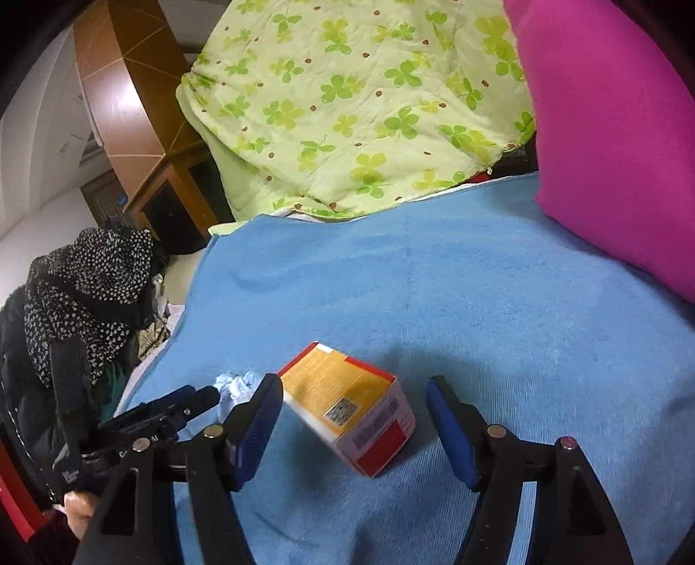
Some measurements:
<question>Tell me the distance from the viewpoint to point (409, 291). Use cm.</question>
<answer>25.8 cm</answer>
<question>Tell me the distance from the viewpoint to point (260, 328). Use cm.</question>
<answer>34.2 cm</answer>
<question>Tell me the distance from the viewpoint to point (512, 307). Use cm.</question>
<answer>18.5 cm</answer>
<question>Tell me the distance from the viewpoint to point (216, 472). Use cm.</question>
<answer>5.6 cm</answer>
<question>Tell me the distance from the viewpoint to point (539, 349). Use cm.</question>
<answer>14.6 cm</answer>
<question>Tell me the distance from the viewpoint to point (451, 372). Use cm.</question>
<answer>16.9 cm</answer>
